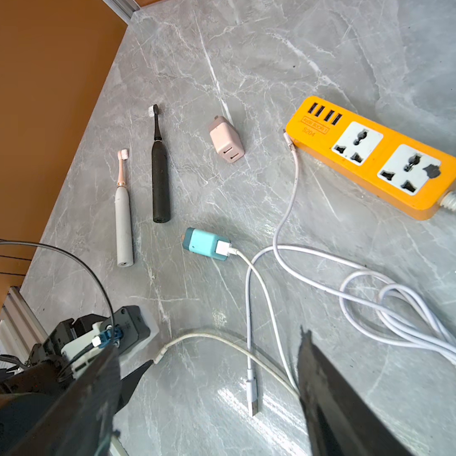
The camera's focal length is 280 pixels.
Query: A cursor meant for the orange power strip was placed on the teal adapter at [204, 243] by mistake. Which direction, as seen in this photo, corrects it: left or right?
A: right
B: left
Result: A
Query: Looking from the camera, should the label 'the orange power strip is on the left of the teal adapter at [204, 243]' be rejected?
A: yes
B: no
Result: A
Query: Treating the picture as a map oriented with north at the top, which is further south: the orange power strip or the teal adapter at [204, 243]?
A: the orange power strip
B: the teal adapter
Result: B
